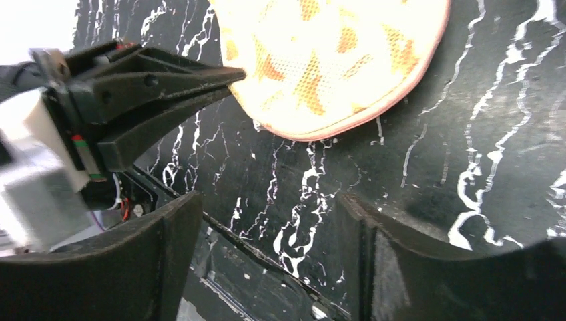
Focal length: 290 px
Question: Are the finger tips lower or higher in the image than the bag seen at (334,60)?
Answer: Lower

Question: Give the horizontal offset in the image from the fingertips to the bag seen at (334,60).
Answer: Right 4.5 cm

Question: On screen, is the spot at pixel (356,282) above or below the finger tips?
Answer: Below

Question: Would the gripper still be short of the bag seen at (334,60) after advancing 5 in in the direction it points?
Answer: No

